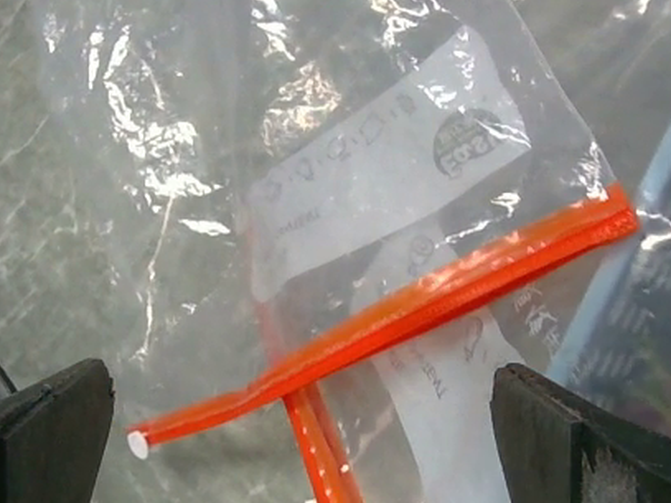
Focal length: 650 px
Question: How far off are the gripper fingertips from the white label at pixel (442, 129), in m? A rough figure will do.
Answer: 0.10 m.

